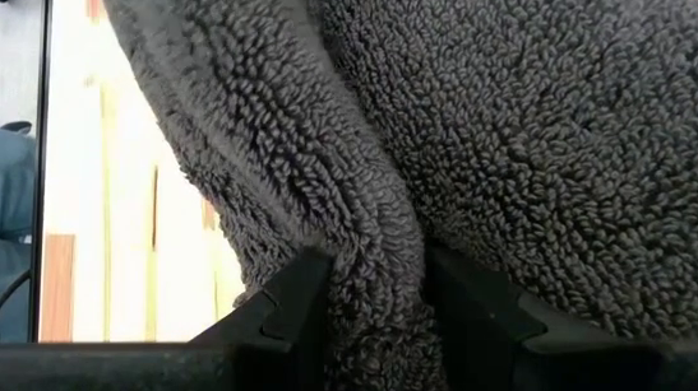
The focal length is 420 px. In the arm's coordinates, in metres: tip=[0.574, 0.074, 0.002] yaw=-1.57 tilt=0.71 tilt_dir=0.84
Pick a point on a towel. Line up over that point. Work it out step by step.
Towel: at (377, 261)
Spot straight below the gripper: (384, 256)
Error right in the image ≈ 0.007 m
Error up in the image ≈ 0.000 m
Image right, in the arm's axes = (cos(yaw), sin(yaw)) = (cos(-1.57), sin(-1.57)) = (0.001, -1.000)
Image up, in the arm's axes = (-sin(yaw), cos(yaw)) = (1.000, 0.001)
Move = error right × image right + error up × image up = 0.007 × (0.001, -1.000) + 0.000 × (1.000, 0.001) = (0.000, -0.007) m
Target = tip + move = (0.574, 0.074) + (0.000, -0.007) = (0.574, 0.067) m
Length of the move = √(0.000² + (-0.007)²) = 0.007 m
Lined up to begin with (within 0.02 m)? 0.007 < 0.02, so yes
